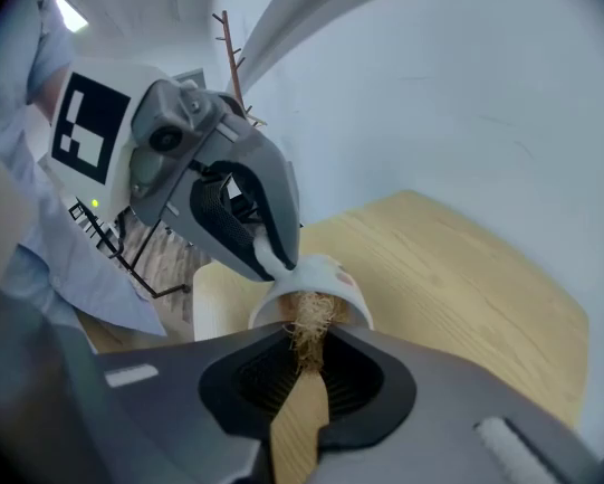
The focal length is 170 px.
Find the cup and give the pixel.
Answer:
(329, 288)

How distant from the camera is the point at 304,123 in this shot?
801 millimetres

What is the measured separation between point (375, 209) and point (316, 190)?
689mm

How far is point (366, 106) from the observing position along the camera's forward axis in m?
0.435

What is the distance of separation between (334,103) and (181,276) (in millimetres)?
1726

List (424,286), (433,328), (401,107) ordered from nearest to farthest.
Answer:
1. (433,328)
2. (424,286)
3. (401,107)

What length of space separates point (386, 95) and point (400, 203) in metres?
0.324

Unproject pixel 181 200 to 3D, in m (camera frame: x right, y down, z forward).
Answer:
(-0.086, -0.029, 0.105)

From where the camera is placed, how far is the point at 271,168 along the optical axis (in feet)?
0.332

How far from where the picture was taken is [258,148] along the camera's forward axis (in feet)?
0.312

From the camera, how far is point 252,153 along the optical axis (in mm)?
96

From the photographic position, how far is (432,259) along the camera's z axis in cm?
25.3

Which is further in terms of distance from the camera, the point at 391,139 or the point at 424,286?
the point at 391,139

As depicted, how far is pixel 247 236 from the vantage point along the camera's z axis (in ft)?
0.477

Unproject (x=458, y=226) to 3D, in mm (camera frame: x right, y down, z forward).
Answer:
(365, -36, 303)

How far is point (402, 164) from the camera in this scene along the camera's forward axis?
0.434 m

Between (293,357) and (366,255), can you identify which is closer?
(293,357)

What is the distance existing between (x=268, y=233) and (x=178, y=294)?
5.052ft
